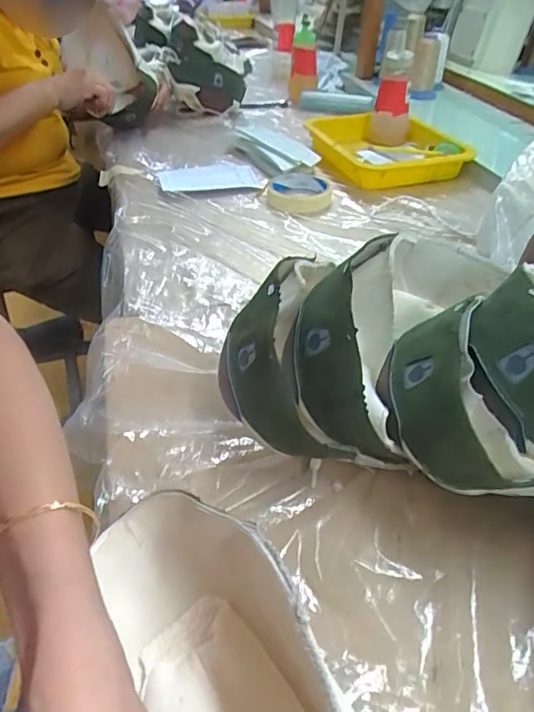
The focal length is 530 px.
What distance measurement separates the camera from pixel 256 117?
0.958 metres

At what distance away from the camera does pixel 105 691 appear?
0.624 ft

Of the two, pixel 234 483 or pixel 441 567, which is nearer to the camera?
pixel 441 567

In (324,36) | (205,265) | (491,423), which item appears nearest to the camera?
(491,423)

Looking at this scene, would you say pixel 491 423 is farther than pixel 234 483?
No

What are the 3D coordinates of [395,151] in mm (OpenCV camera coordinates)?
(194, -308, 797)

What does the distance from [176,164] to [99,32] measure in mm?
332

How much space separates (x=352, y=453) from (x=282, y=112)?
0.787m

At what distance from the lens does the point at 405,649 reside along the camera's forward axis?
291 millimetres

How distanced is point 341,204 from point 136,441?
44.9 centimetres

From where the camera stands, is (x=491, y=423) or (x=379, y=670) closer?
(x=379, y=670)

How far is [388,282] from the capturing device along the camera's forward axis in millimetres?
359

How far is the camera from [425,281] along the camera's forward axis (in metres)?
0.387

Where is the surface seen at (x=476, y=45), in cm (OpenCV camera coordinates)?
(37.2, -55.1, 93.8)

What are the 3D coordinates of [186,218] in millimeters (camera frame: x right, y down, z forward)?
(-100, -171, 659)

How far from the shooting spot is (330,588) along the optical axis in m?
0.311

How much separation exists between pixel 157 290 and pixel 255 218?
182mm

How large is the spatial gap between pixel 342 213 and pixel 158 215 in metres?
0.232

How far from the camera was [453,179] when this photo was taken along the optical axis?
0.742 metres

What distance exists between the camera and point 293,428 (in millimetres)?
340

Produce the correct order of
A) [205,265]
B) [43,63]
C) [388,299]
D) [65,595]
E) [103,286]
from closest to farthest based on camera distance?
[65,595] → [388,299] → [205,265] → [103,286] → [43,63]

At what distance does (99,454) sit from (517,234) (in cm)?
44.3

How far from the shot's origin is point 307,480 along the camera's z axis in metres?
0.373
